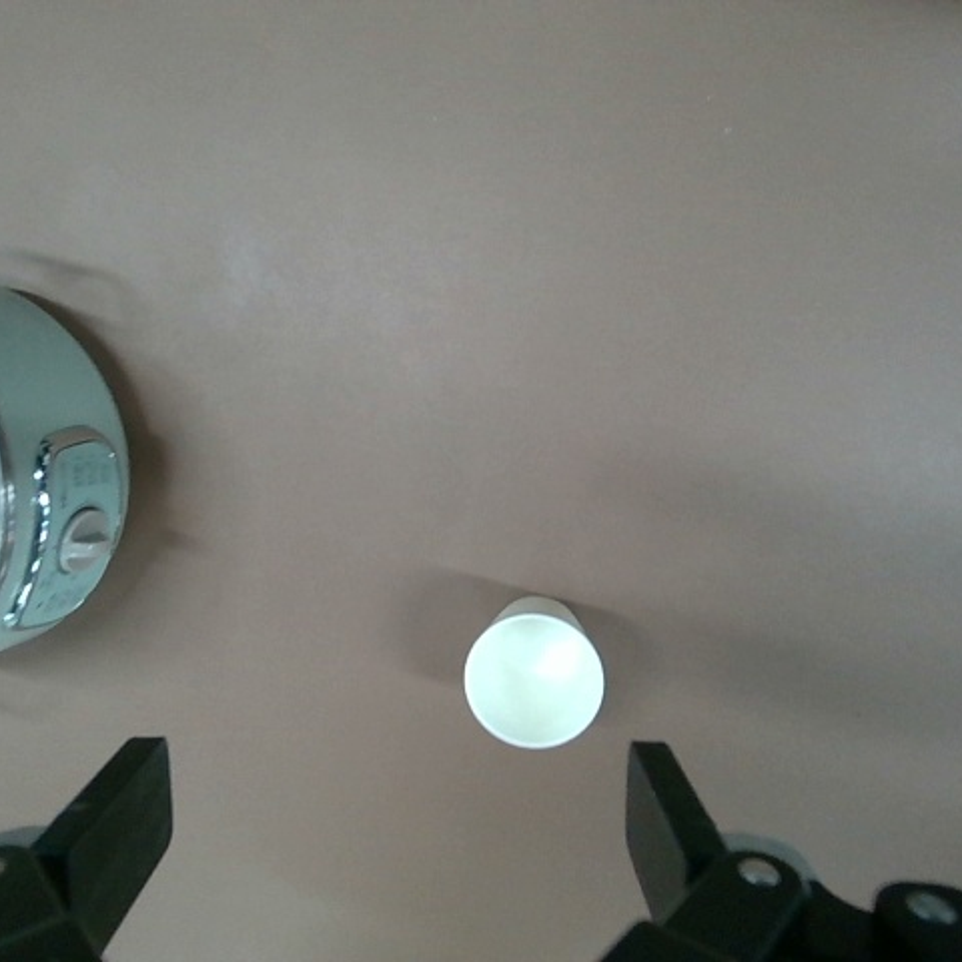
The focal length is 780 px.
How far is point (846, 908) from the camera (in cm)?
10.5
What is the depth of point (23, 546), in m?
0.410
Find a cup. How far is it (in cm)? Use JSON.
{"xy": [532, 672], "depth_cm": 44.4}
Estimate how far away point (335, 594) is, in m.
0.523
